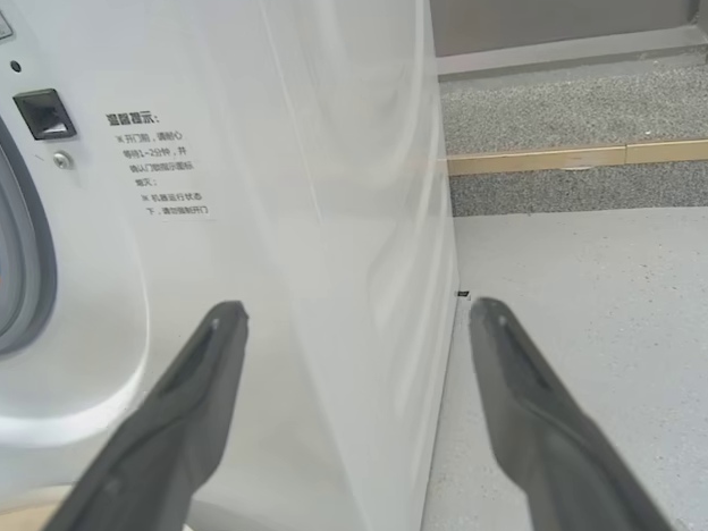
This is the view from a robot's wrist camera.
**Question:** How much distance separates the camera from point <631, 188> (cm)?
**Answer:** 88.1

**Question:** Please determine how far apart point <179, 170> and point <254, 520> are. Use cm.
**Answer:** 29.6

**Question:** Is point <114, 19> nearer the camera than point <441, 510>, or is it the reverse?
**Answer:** point <114, 19>

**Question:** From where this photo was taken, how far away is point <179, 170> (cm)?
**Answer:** 22.8

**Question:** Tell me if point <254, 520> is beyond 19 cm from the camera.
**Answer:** Yep

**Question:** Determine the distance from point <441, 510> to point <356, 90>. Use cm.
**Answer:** 43.8

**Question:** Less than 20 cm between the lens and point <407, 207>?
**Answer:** Nope

